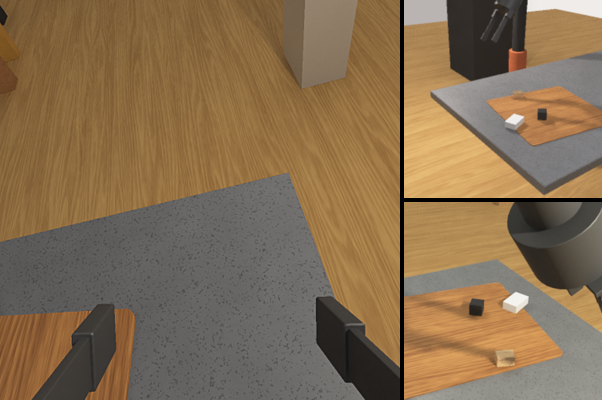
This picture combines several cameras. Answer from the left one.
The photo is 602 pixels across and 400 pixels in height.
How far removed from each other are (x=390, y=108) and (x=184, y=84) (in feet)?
2.81

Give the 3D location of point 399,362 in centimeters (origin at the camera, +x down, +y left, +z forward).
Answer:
(38.8, -47.8, 81.2)

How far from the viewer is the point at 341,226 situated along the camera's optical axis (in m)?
1.03

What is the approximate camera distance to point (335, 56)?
1.28 m

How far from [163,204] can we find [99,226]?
8.1 centimetres

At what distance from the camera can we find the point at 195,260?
1.166ft

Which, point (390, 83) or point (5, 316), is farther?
point (390, 83)

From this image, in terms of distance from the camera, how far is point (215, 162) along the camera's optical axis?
4.179 feet

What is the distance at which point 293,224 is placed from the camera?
1.161 ft

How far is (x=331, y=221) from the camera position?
1.04 m

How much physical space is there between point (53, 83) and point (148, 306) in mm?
1795

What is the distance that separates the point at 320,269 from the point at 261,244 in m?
0.06

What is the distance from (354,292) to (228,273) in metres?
0.72

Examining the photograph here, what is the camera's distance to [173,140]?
138.0cm

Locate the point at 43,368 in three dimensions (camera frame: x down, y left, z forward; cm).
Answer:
(16.0, 14.9, 32.5)

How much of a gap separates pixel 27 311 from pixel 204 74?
1.41 meters

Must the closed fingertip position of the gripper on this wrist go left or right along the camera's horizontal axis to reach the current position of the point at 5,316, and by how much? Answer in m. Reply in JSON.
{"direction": "left", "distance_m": 0.213}

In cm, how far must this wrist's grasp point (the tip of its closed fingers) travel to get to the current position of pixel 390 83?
145.6

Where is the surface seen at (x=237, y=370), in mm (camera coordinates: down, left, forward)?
(146, -32, 291)

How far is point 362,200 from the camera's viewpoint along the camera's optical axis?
1.06m

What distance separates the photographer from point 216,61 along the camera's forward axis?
1608mm
